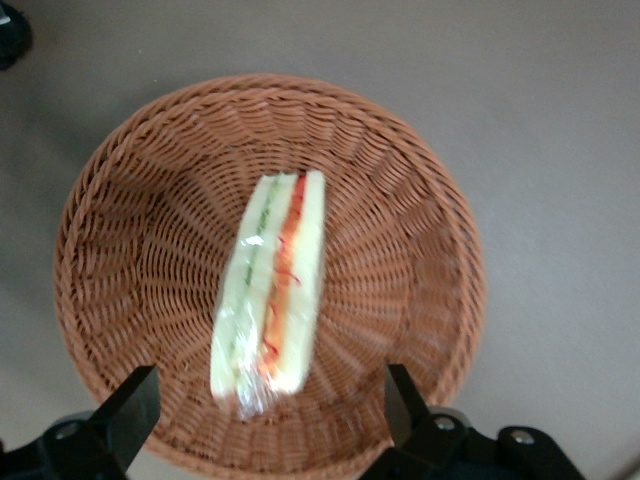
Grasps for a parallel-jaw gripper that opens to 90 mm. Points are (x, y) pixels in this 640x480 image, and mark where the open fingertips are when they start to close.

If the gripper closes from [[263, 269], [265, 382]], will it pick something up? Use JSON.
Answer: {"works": false, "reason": "slips"}

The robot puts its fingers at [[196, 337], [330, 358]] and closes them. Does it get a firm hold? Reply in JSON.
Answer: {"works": true}

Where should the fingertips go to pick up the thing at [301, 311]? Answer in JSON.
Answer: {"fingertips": [[204, 327], [324, 328]]}

